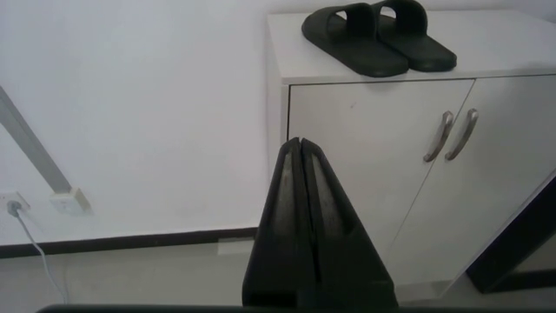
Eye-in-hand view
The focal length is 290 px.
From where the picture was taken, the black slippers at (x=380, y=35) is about 0.355 m away.
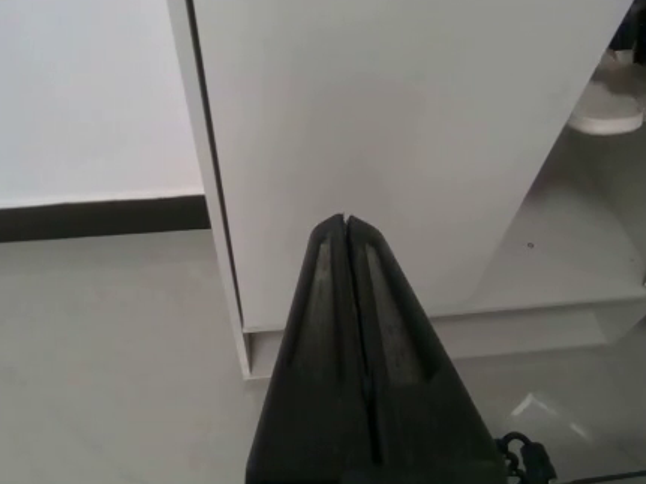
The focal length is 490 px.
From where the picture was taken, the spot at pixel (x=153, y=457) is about 0.498 m away.
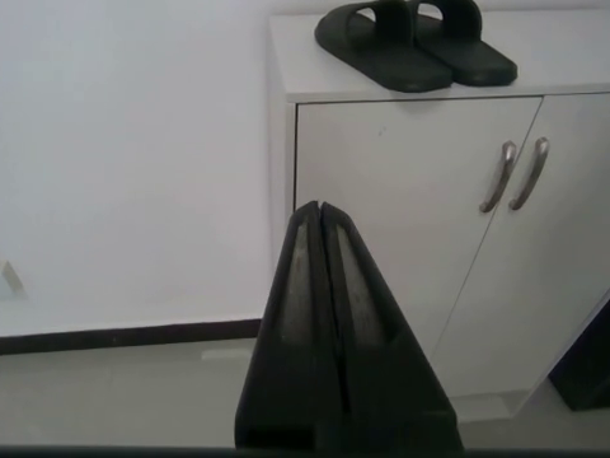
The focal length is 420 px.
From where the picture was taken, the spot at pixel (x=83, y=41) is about 0.517 m away.
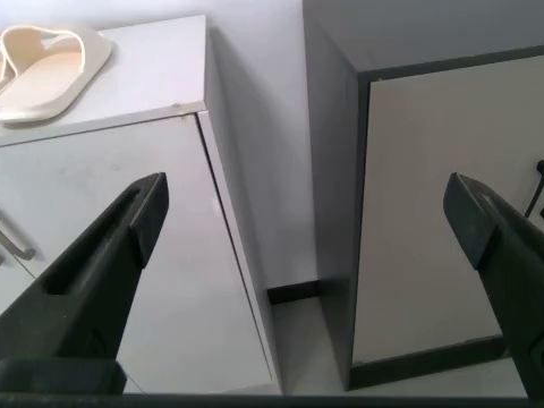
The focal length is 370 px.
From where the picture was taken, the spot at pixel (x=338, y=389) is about 0.799 m away.
